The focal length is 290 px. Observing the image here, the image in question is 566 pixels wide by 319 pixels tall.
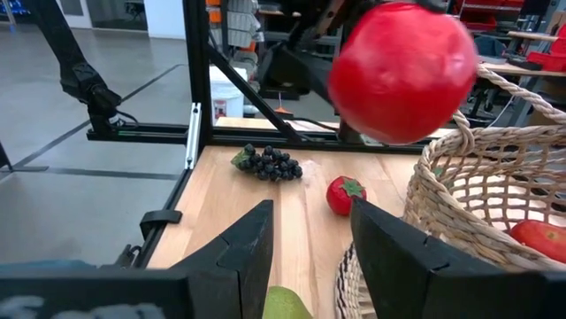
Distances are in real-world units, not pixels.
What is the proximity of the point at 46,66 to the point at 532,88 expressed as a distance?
5793 mm

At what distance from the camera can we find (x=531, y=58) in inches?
93.90

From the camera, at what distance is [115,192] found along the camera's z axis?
176.8 centimetres

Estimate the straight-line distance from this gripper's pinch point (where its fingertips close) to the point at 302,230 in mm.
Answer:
367

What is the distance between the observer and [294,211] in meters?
0.503

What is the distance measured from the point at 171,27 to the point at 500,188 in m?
5.918

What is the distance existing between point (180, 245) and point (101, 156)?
2.096 metres

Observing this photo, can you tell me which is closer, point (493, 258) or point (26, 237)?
point (493, 258)

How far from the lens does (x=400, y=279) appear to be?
70 mm

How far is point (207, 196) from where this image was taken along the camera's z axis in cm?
52.6

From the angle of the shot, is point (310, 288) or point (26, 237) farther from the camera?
point (26, 237)

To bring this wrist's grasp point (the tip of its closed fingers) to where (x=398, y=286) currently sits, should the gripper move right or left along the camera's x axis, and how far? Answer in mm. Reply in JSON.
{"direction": "right", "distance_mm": 18}

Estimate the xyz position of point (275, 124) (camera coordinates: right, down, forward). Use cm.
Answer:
(-2.0, -8.5, 66.9)

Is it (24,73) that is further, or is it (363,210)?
(24,73)

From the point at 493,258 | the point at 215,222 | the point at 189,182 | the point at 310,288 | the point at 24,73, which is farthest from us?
the point at 24,73

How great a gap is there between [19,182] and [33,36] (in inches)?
209.01

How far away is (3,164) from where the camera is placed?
6.153 feet

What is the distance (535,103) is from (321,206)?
0.329 m

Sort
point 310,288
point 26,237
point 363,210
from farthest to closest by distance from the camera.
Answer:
point 26,237, point 310,288, point 363,210

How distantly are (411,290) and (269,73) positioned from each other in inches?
8.50

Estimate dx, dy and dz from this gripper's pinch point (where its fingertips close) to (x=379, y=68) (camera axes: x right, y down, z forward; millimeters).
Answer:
(38, -65, 35)

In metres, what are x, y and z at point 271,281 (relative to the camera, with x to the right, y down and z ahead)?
(-0.016, 0.159, 0.378)

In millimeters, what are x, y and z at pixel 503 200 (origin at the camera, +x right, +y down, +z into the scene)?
(324, 58, 418)

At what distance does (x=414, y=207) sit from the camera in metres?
0.290

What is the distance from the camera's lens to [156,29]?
528.6cm

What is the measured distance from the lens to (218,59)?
1.952ft

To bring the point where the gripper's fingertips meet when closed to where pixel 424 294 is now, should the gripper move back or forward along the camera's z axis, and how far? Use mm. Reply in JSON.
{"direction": "back", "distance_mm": 49}
